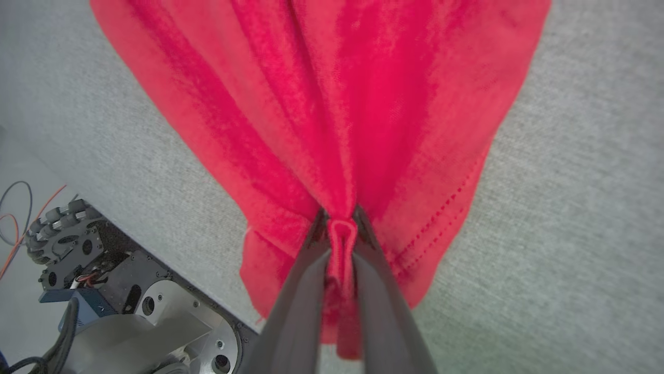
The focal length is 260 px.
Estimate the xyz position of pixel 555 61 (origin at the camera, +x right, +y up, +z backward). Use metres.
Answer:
(0.075, 0.041, -0.082)

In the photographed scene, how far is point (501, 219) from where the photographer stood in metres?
0.089

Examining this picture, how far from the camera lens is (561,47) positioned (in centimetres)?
8.1

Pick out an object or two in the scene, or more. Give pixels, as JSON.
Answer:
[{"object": "red hem", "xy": [337, 104]}]

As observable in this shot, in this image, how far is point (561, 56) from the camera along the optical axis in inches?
3.19

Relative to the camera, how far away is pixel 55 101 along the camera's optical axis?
0.142 m

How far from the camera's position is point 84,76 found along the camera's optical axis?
129 mm

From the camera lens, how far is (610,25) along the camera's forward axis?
7.5 centimetres

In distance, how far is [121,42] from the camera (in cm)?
11.1

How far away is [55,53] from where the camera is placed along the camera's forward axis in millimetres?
129
